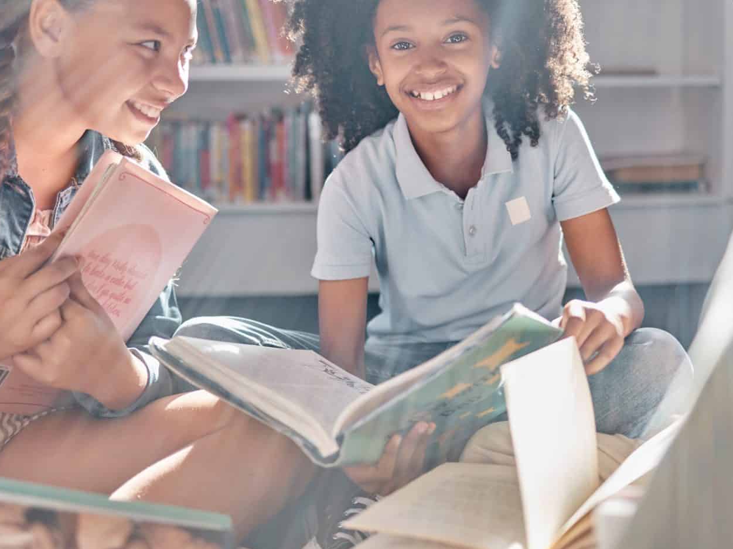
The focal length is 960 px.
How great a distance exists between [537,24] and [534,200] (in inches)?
13.2

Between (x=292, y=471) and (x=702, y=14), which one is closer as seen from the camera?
(x=292, y=471)

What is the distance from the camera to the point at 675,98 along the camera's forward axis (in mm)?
3123

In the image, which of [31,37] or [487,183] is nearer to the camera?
[31,37]

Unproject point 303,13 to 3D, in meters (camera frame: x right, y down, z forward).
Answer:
(-0.10, -0.43, 1.56)

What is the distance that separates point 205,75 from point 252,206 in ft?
1.31

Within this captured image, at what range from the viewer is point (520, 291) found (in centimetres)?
135

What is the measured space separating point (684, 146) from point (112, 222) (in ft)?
8.46

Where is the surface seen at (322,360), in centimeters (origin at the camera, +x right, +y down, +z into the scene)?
(-5, 9, 103)

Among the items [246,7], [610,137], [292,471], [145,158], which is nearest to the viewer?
[292,471]

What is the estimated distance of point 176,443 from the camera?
1038mm

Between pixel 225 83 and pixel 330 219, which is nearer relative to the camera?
pixel 330 219

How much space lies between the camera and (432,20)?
1.35 metres

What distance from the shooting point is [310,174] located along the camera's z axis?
9.23 ft

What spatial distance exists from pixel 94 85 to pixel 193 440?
0.42 m

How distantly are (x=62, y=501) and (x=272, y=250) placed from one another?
2370mm

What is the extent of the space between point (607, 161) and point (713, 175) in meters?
0.33

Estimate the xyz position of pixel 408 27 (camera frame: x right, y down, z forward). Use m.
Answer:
(0.06, -0.35, 1.35)

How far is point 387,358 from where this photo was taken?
4.54ft

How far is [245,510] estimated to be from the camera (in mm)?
985

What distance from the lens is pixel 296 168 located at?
2.81 m

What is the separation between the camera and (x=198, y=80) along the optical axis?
2.97 m

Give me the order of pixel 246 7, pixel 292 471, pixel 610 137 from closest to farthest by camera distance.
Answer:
pixel 292 471, pixel 246 7, pixel 610 137
